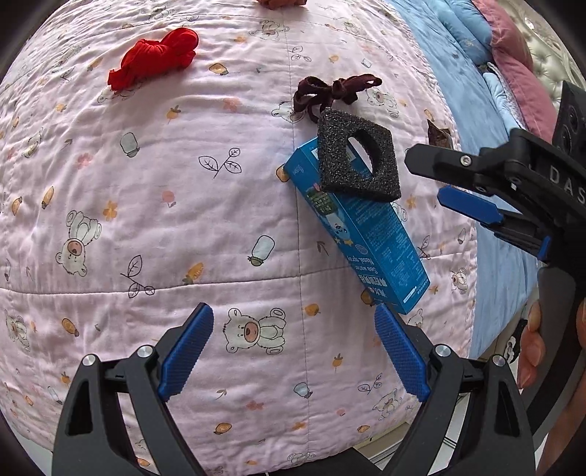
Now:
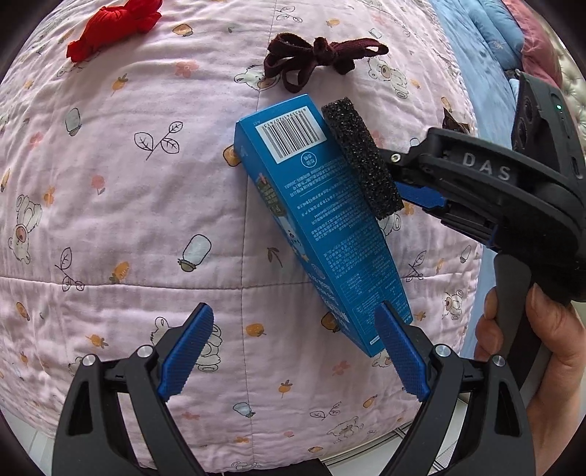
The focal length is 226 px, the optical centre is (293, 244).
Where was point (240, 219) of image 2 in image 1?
[294, 221]
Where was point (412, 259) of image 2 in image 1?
[420, 243]
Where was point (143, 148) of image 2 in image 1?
[208, 168]
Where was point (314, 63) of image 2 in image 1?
[331, 99]
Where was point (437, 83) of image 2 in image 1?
[419, 98]
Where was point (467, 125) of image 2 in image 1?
[448, 130]
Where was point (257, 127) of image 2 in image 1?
[312, 152]
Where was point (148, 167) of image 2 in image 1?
[216, 184]
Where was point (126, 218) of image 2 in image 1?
[200, 225]
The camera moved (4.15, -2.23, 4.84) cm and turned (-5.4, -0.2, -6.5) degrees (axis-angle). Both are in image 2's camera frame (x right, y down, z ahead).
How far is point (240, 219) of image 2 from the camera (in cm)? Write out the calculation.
Same point in image 1: (294, 221)
Lens distortion: small
Corrected for the turn = (294, 221) rotated by (5.4, 0.2, 6.5) degrees = (299, 200)
Parallax in x = 299 - 240 = 59 px
Pixels from centre = 299 - 293 = 6 px
Depth = (focal length * move right - pixels from centre * move ahead) / parallax = (226 * 4.15 - 6 * 4.84) / 59 = (937.9 - 29.04) / 59 = 908.86 / 59 = 15.4 cm
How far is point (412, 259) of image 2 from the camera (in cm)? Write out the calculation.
Same point in image 1: (420, 243)
Lens distortion: too large to triangulate
Depth by eye ~ 20.3 cm
